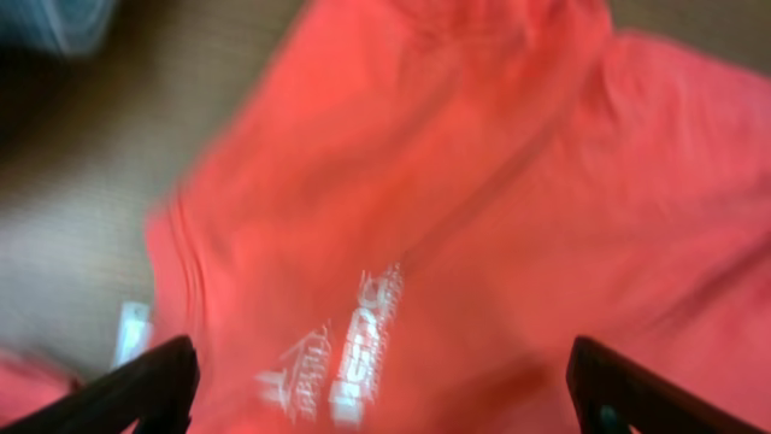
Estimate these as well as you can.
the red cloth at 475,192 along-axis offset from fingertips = 146 millimetres
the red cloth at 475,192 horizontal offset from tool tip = 54 millimetres right
